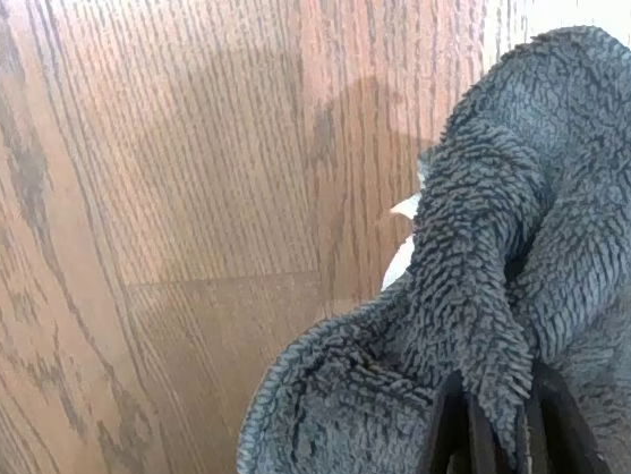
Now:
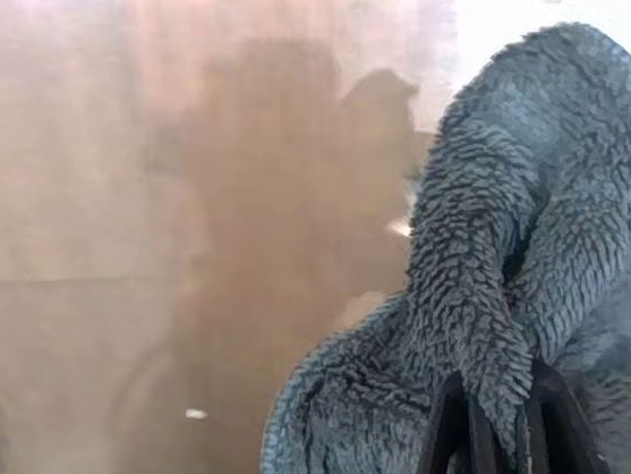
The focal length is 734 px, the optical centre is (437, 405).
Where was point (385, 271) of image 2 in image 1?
hidden
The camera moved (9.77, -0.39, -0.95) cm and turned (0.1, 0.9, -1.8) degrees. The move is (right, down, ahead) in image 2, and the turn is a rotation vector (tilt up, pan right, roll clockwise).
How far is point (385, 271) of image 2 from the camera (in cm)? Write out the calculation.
In image 1: hidden, so can't triangulate
Depth ~ 46.1 cm
